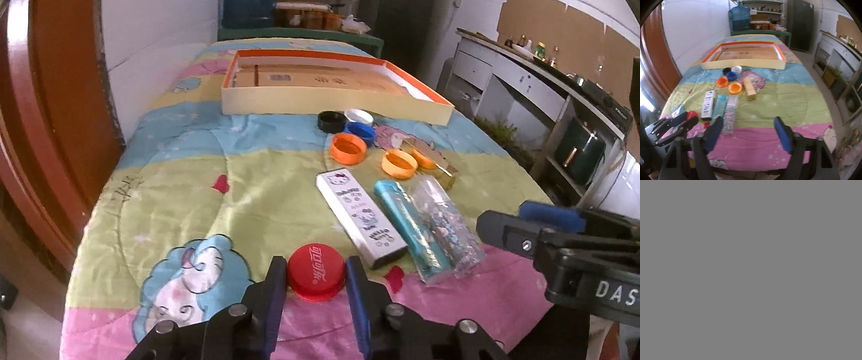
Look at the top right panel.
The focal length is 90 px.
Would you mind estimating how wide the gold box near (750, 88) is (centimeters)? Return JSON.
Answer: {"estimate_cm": 1.9}
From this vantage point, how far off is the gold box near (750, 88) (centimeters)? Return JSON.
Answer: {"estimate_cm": 18.7}
